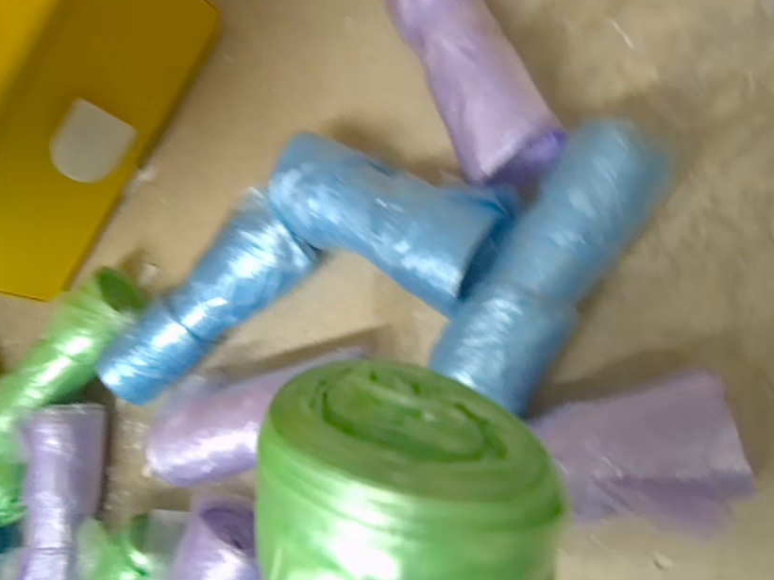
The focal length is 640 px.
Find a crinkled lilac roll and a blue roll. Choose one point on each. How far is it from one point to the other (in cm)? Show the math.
Crinkled lilac roll: at (502, 124), depth ≈ 22.6 cm
Blue roll: at (358, 207), depth ≈ 24.7 cm
Gap across the image ≈ 5.7 cm
Depth gap = 24.7 - 22.6 = 2.1 cm
Straight-line distance = √(gap across the image² + depth gap²) = √(5.7² + 2.1²) = 6.1 cm
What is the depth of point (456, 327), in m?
0.218
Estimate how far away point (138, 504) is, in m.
0.321
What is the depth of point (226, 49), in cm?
35.2
